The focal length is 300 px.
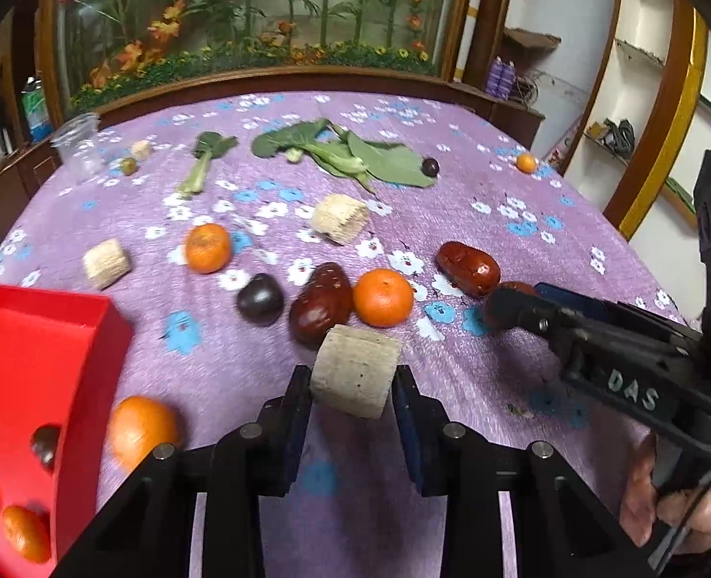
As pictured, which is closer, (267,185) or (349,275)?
(349,275)

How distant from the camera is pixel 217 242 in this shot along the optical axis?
0.17 meters

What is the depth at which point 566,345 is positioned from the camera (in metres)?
0.09

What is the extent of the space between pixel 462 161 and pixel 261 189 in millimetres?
266

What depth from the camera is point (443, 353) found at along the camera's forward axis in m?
0.16

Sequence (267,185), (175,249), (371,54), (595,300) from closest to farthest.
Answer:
1. (595,300)
2. (175,249)
3. (267,185)
4. (371,54)

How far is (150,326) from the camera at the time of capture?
0.15 m

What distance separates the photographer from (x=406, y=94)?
113.7 centimetres

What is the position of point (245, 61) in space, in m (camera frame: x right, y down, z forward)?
(-0.438, -0.918, 0.875)

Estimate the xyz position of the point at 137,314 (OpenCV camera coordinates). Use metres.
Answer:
(-0.138, 0.015, 0.151)

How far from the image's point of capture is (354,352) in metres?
0.11

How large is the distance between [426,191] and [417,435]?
25.6 cm

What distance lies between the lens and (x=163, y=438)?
0.09m

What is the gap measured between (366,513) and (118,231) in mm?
277

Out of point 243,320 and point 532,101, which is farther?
point 532,101

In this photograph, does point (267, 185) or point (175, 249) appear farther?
point (267, 185)

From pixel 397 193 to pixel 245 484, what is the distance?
26.1cm

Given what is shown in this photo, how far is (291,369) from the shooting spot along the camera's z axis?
0.475 ft

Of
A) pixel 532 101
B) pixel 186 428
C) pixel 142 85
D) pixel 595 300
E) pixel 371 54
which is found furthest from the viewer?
pixel 532 101

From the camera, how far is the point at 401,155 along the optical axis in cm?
32.9

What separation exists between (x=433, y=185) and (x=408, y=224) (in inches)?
3.53

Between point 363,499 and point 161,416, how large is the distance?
3.65 inches

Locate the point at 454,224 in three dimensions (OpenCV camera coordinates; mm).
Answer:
(87, -58, 249)
